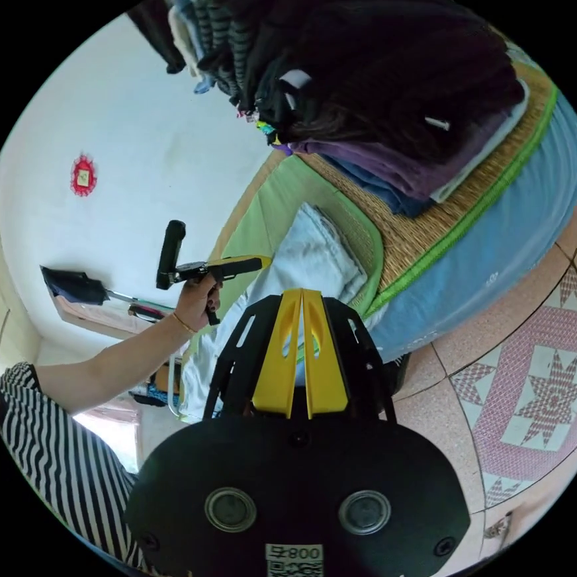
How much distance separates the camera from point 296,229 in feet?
1.587

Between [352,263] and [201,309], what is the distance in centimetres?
29.8

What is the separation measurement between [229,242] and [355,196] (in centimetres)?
89.6

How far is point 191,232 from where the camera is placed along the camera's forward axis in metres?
1.389

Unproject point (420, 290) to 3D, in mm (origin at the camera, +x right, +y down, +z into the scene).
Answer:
(186, 1, 223)

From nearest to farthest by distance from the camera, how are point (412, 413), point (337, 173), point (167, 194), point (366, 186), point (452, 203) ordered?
point (452, 203) → point (366, 186) → point (337, 173) → point (412, 413) → point (167, 194)

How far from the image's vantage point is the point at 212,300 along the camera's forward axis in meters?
0.366

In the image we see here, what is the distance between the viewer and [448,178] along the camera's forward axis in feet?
0.452

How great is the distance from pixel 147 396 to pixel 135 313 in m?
2.068

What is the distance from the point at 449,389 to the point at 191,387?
139.5cm

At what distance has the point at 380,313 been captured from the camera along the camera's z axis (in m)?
0.265

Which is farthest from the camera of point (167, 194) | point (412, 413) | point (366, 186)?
point (167, 194)

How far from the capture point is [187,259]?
157.6 cm

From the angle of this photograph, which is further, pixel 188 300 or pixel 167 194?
pixel 167 194

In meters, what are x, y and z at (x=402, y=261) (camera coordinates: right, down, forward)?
(0.165, -0.040, 0.239)

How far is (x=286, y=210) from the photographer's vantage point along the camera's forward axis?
0.617 meters

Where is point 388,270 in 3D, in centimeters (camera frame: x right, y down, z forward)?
(14.9, -2.7, 25.6)

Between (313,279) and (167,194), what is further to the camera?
(167,194)

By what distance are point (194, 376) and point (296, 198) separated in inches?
41.72

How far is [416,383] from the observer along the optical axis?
73.0 centimetres

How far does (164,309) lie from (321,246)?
87.61 inches

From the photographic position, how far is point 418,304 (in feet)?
0.765
